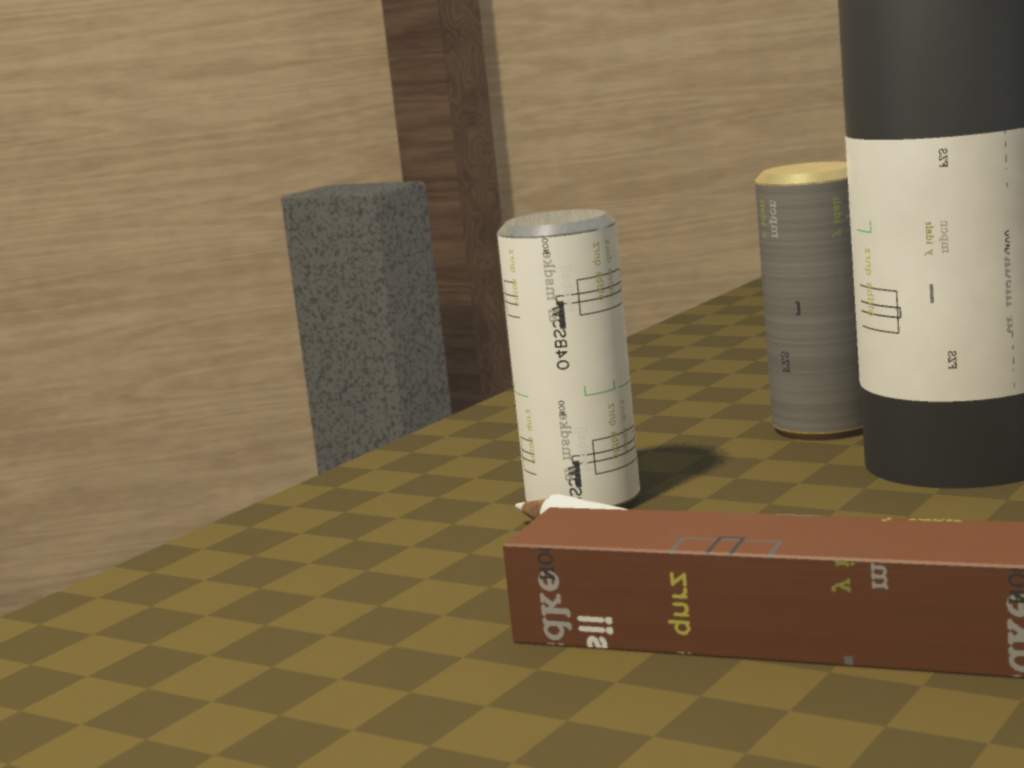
1. is the point at column 8, row 744 nearer to camera compared to the point at column 979, row 131
Options: No | Yes
Yes
2. the depth at the point at column 366, row 239?
Options: 526.0 centimetres | 239.4 centimetres | 108.9 centimetres | 49.6 centimetres
239.4 centimetres
3. Tell me how far it is between the can at column 569, row 356 and the point at column 8, row 744.
Options: 41.2 centimetres | 28.7 centimetres | 20.0 centimetres | 59.1 centimetres
28.7 centimetres
4. What's the front-to-back distance from the can at column 569, row 356 to the point at column 751, row 296, relative to the camera?
Options: 49.6 centimetres | 91.7 centimetres
49.6 centimetres
5. Need to know if the point at column 960, row 527 is further from the camera than the point at column 266, row 39.
Options: Yes | No
No
6. How far away from the viewer does the point at column 313, row 128 sit?
Options: 317.6 centimetres | 213.2 centimetres | 473.2 centimetres
317.6 centimetres
7. In three-dimensional space, how far apart are the point at column 960, row 527 and the point at column 979, row 131?
Options: 30.6 centimetres | 45.4 centimetres | 20.6 centimetres
20.6 centimetres
